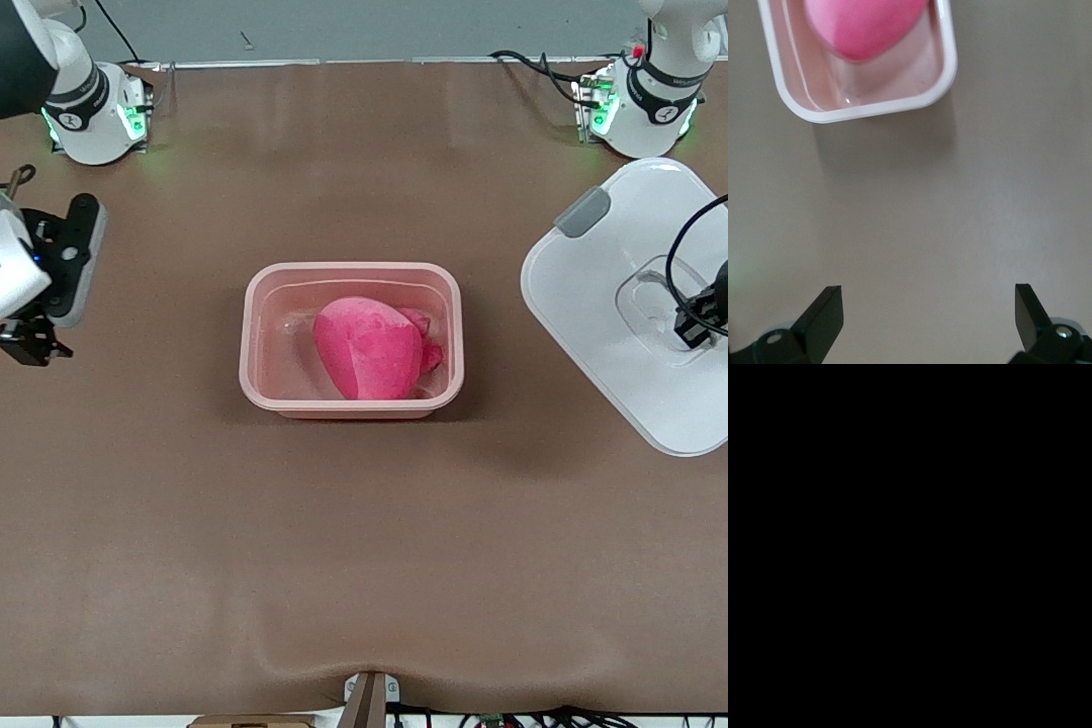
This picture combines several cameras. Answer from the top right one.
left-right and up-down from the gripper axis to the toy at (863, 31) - left 10.0 centimetres and up 23.4 centimetres
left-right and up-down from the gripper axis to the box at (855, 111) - left 10.4 centimetres and up 12.6 centimetres
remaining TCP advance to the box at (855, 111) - 22.5 centimetres
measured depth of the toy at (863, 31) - 38.8 centimetres
